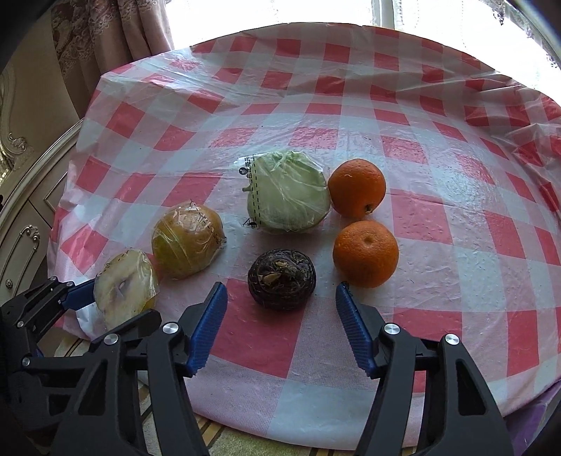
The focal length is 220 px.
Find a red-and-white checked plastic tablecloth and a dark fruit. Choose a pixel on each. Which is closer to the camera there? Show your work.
Red-and-white checked plastic tablecloth: pixel (438, 224), depth ≈ 15.0 cm
Dark fruit: pixel (281, 278), depth ≈ 11.8 cm
Depths: 11.8 < 15.0
Answer: dark fruit
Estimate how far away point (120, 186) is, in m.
0.247
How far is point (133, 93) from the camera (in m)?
0.256
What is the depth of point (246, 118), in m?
0.316
